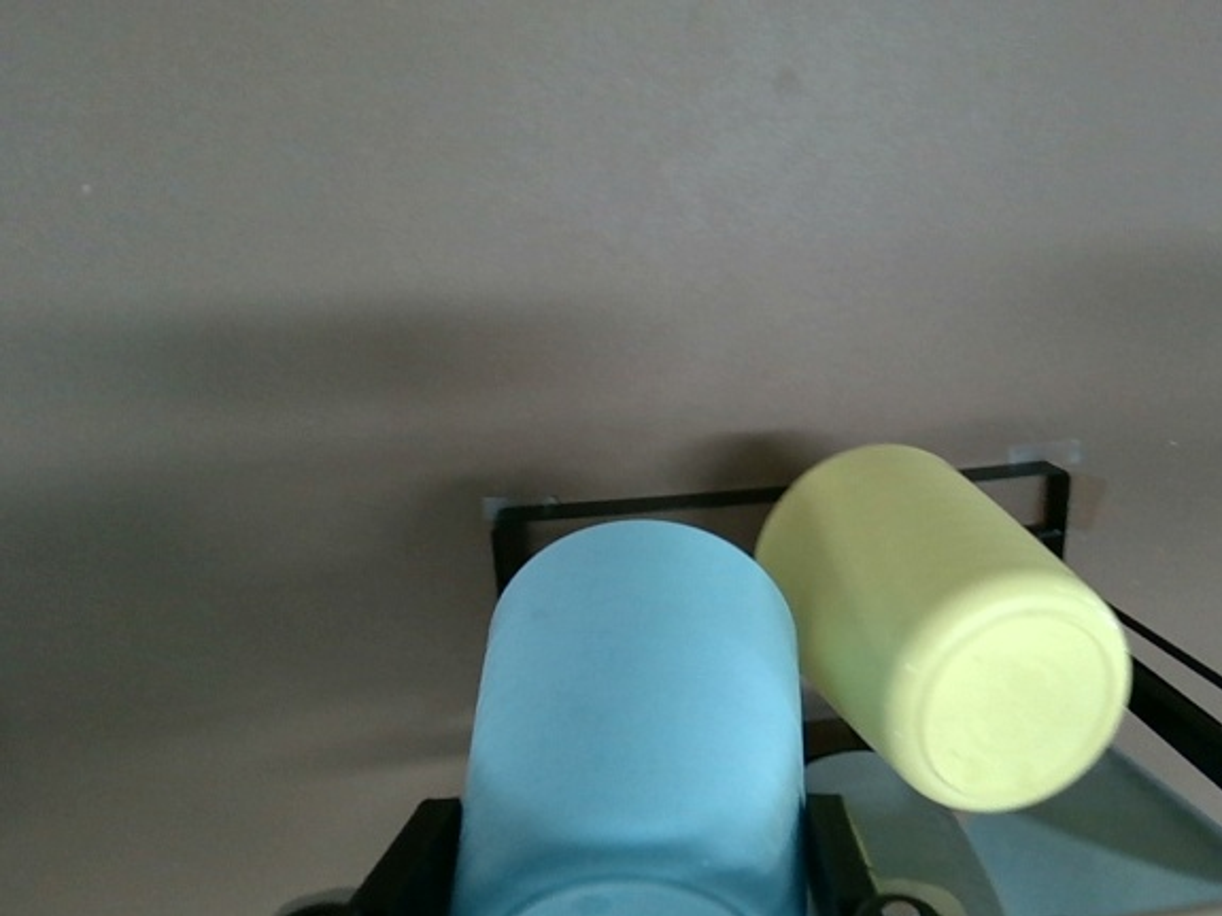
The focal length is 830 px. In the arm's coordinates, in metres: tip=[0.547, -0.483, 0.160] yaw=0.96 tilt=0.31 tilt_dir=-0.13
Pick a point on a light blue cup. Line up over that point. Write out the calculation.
Light blue cup: at (630, 876)
Where the gripper would land: (635, 830)
Offset right in the image ≈ -0.003 m
Offset up in the image ≈ 0.026 m (measured in the arm's xy plane; from this camera angle, the point appears below the landing spot)
Image right, in the arm's axes = (cos(yaw), sin(yaw)) = (cos(0.96), sin(0.96)) = (0.574, 0.819)
Image up, in the arm's axes = (-sin(yaw), cos(yaw)) = (-0.819, 0.574)
Move = offset right · image right + offset up · image up = -0.003 · (0.574, 0.819) + 0.026 · (-0.819, 0.574) = (-0.023, 0.012) m
Target = tip + move = (0.547, -0.483) + (-0.023, 0.012) = (0.524, -0.471) m
Distance to move = √((-0.023)² + 0.012²) = 0.026 m
Lined up already (within 0.02 m)? 0.026 ≥ 0.02, so no
